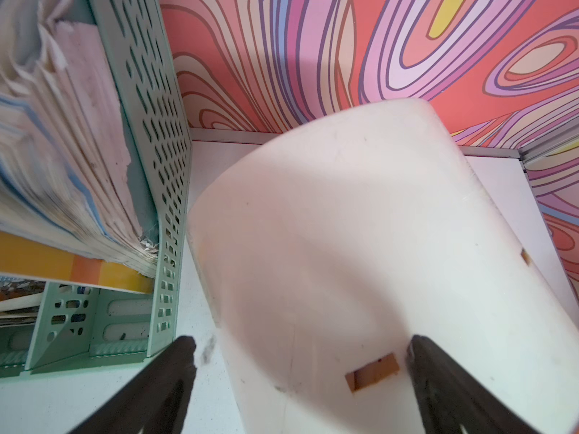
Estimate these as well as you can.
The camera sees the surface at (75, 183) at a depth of 10.3 centimetres.
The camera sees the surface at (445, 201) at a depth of 12.0 centimetres.
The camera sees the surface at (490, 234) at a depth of 11.5 centimetres.
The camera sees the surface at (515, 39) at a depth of 31.0 centimetres.
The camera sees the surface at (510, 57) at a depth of 33.6 centimetres.
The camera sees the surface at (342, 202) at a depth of 11.9 centimetres.
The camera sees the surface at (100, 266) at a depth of 17.4 centimetres.
